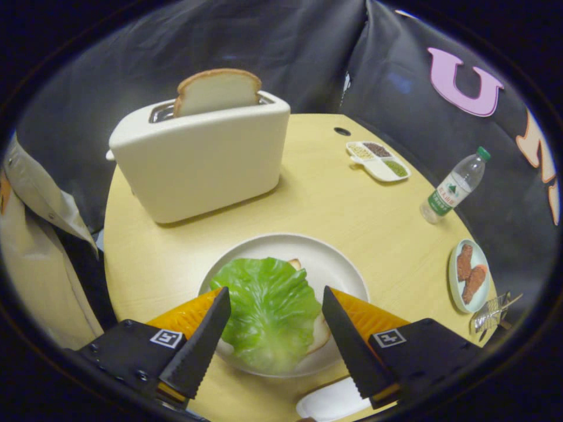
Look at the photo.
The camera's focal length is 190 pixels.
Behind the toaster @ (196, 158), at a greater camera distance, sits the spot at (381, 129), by 424 mm.
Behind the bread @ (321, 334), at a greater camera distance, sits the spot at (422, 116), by 260 mm.
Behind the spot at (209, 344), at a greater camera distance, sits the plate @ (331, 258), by 157 mm.
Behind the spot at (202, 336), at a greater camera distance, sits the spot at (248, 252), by 156 mm.
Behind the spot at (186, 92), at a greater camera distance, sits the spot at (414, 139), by 383 mm.
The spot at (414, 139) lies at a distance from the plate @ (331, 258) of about 601 mm.
